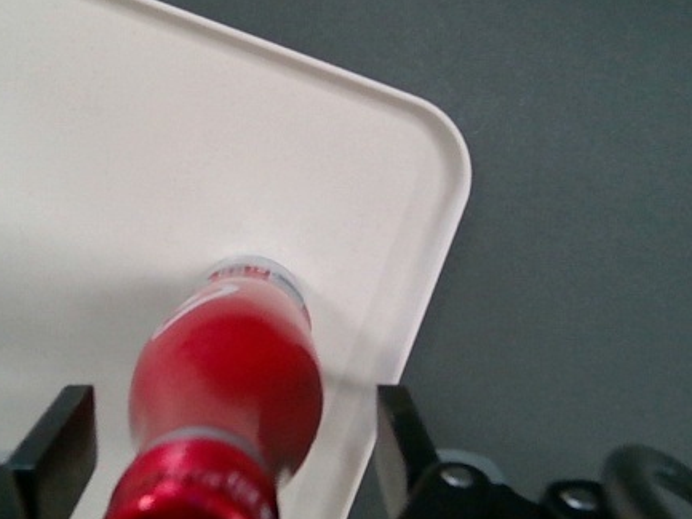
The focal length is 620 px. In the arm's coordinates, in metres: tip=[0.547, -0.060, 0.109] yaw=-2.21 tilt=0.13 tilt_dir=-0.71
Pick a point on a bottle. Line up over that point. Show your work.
Bottle: pixel (227, 395)
Going straight down, the gripper lands at: (227, 406)
Offset right in the picture ~ 0.000 m
Offset up in the picture ~ 0.008 m
Picture right, in the arm's axes = (cos(yaw), sin(yaw)) = (cos(-2.21), sin(-2.21)) = (-0.597, -0.803)
Picture up, in the arm's axes = (-sin(yaw), cos(yaw)) = (0.803, -0.597)
Move = offset right * picture right + offset up * picture up = 0.000 * (-0.597, -0.803) + 0.008 * (0.803, -0.597) = (0.006, -0.005) m
Target = tip + move = (0.547, -0.060) + (0.006, -0.005) = (0.553, -0.065) m
Length of the move = sqrt(0.006**2 + (-0.005)**2) = 0.008 m
Lined up before moving (within 0.02 m)? 0.008 < 0.02, so yes
